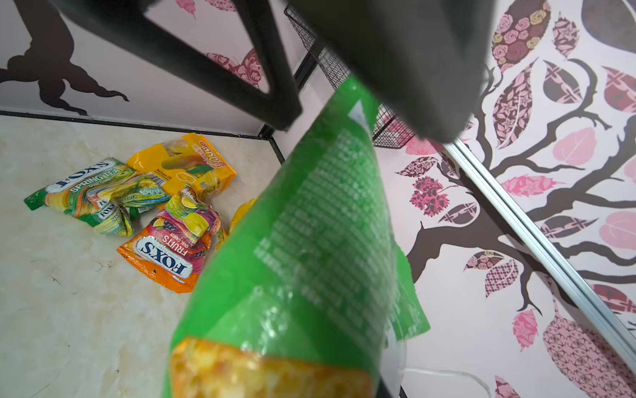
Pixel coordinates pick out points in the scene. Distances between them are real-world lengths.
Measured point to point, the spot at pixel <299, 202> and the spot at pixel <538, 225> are 55.2cm apart.
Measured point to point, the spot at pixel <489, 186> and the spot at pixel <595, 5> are 29.0cm apart.
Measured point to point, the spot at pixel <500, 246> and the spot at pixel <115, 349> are 66.4cm apart.
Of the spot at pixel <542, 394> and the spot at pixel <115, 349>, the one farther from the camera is the spot at pixel <542, 394>.
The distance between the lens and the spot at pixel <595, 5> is 35.6cm.
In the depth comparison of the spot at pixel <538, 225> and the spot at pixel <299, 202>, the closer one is the spot at pixel <299, 202>.
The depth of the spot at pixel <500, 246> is 48.0cm.
